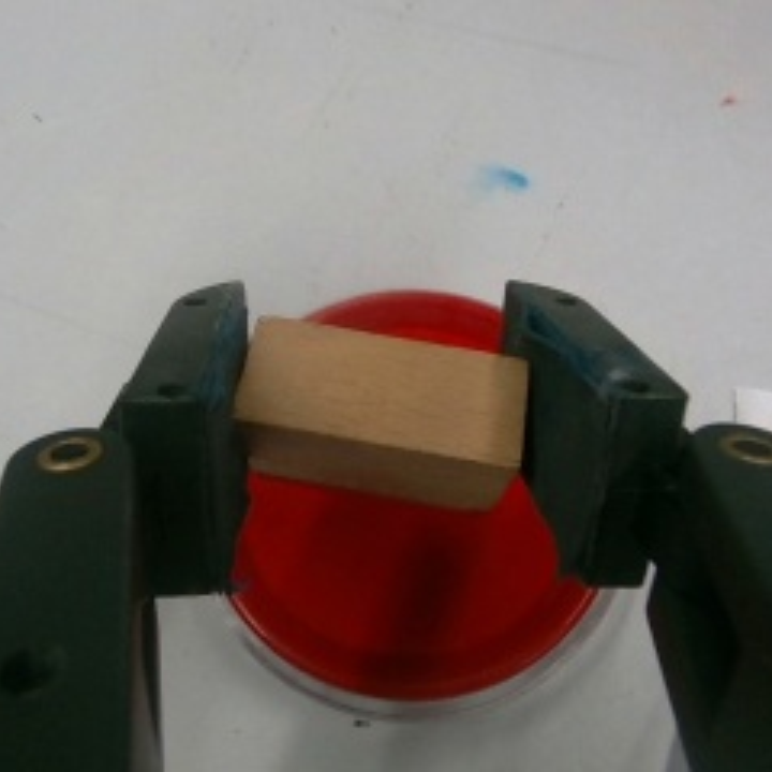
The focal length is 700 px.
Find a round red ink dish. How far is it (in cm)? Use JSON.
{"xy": [410, 612], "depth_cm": 11.7}
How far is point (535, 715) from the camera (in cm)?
12.0
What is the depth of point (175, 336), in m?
0.085
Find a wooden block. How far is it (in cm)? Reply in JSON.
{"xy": [377, 413], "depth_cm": 8.7}
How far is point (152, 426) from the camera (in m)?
0.072
